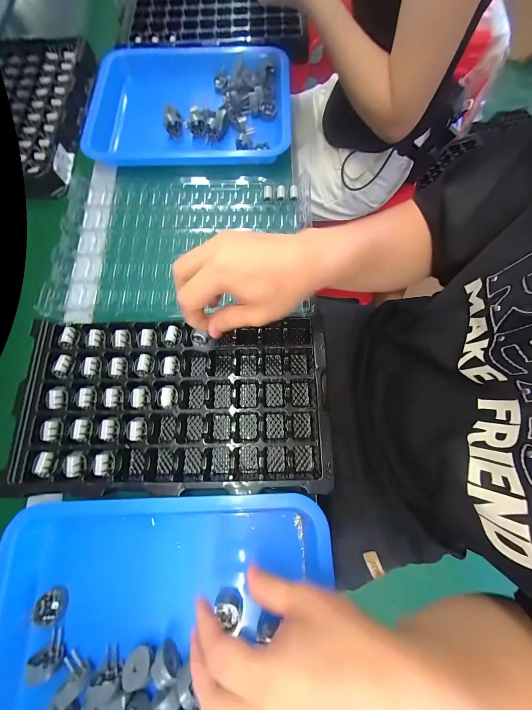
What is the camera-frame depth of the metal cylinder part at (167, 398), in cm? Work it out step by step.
Edge pixels: (167, 385), (167, 408)
Real size parallel to the image plane ~ 2.8 cm
Size in pixels = 408 - 385 = 23 px
Focal length ~ 250 px
Distance from the camera = focal length * real size / size in pixels = 250 * 2.8 / 23 = 30.4 cm
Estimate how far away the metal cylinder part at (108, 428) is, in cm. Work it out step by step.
Edge pixels: (109, 418), (109, 442)
Real size parallel to the image plane ~ 2.8 cm
Size in pixels = 442 - 418 = 24 px
Distance from the camera = focal length * real size / size in pixels = 250 * 2.8 / 24 = 29.2 cm
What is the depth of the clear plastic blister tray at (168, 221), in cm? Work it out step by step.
Edge pixels: (59, 237), (307, 226)
Real size parallel to the image plane ~ 36.1 cm
Size in pixels = sqrt((307 - 59)**2 + (237 - 226)**2) = 248 px
Distance from the camera = focal length * real size / size in pixels = 250 * 36.1 / 248 = 36.4 cm
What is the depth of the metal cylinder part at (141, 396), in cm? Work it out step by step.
Edge pixels: (140, 386), (140, 408)
Real size parallel to the image plane ~ 2.7 cm
Size in pixels = 408 - 386 = 22 px
Distance from the camera = focal length * real size / size in pixels = 250 * 2.7 / 22 = 30.7 cm
